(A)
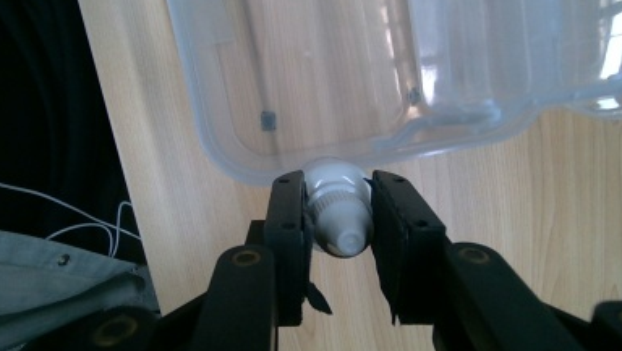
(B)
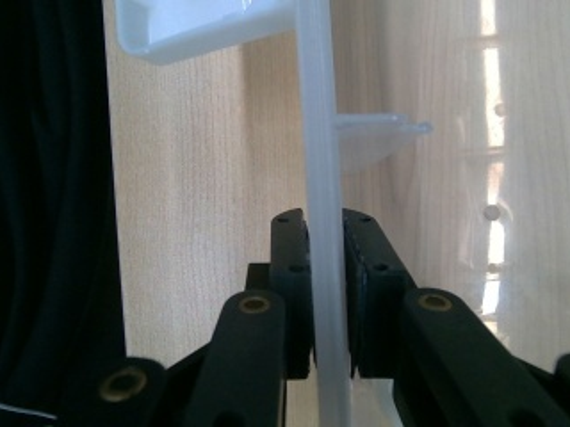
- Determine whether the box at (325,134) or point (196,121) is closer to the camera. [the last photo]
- the box at (325,134)
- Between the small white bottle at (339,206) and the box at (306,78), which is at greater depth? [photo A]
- the box
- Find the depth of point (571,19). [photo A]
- around 29.3 cm
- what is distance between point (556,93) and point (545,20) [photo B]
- around 3.0 cm
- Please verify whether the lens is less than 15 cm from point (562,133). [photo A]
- no
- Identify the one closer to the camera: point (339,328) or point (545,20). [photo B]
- point (339,328)
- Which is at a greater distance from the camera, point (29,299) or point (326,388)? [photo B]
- point (29,299)
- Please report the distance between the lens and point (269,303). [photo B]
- around 7.1 cm
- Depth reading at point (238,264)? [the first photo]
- around 6.7 cm
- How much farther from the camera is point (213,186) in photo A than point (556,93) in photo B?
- 12.3 cm
